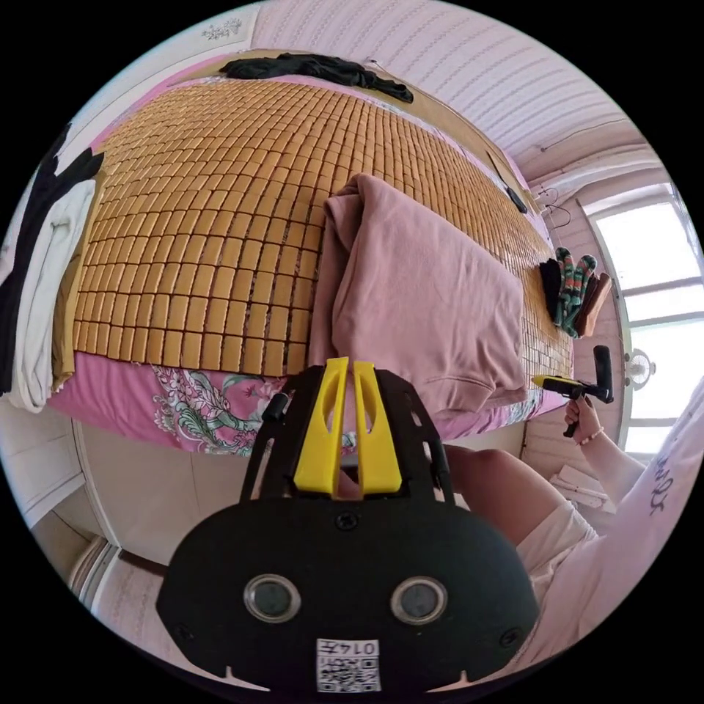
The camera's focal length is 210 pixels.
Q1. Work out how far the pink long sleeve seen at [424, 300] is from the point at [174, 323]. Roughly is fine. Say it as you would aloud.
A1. two hundred seventy-three millimetres

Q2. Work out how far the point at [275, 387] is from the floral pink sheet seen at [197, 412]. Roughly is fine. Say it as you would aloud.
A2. eighty-seven millimetres

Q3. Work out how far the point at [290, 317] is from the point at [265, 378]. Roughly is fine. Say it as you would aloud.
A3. sixty-eight millimetres

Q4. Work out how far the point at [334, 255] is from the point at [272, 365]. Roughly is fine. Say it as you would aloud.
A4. one hundred thirty-seven millimetres

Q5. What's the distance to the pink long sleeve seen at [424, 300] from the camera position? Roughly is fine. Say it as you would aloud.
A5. two hundred twenty-five millimetres

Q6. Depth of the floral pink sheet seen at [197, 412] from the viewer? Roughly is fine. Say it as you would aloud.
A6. one hundred sixty-six millimetres

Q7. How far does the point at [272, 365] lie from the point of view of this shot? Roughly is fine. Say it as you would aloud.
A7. one hundred ninety-five millimetres

